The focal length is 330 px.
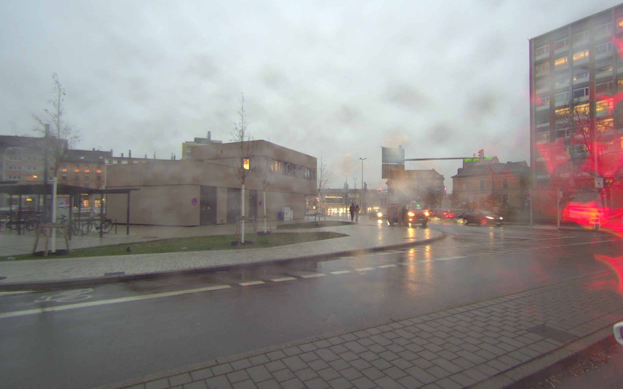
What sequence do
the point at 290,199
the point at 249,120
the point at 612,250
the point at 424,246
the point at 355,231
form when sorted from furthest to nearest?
the point at 290,199, the point at 612,250, the point at 355,231, the point at 249,120, the point at 424,246

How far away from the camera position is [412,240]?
43.5 feet

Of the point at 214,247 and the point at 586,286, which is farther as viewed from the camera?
the point at 586,286

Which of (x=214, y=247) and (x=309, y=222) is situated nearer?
(x=214, y=247)

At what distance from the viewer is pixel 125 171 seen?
25.6m

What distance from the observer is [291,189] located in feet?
121

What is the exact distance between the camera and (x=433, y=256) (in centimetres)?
922

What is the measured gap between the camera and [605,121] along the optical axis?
34.2 feet

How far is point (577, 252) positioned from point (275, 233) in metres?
22.8

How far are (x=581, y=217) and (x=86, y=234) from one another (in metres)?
32.8

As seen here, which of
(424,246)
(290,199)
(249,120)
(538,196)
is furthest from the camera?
(538,196)

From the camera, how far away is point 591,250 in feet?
78.8

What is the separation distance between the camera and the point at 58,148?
11.0m

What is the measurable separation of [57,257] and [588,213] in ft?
103

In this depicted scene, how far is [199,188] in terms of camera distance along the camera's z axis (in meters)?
23.4

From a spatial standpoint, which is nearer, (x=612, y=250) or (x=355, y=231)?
(x=355, y=231)

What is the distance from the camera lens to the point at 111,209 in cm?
2619

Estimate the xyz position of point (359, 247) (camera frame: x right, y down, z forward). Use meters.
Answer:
(1.60, 1.67, 10.82)

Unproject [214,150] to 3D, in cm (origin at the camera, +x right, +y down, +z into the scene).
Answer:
(-990, -429, 3356)

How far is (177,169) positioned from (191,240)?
939 centimetres

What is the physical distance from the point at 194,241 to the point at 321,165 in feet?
43.3

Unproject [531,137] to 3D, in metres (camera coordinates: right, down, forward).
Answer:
(48.77, -12.05, 72.82)

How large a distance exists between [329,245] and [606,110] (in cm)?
973
